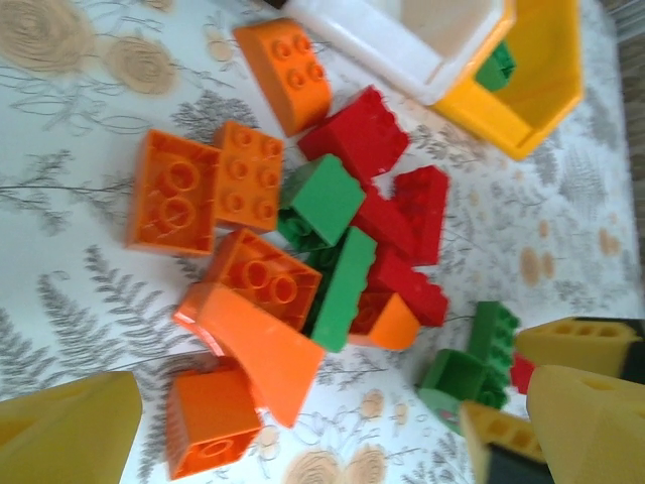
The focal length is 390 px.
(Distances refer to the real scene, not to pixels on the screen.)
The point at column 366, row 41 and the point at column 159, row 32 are 4.4 inches apart.
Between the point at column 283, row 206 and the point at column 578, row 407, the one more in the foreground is the point at column 578, row 407.
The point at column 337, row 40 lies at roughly 8.7 inches from the camera.
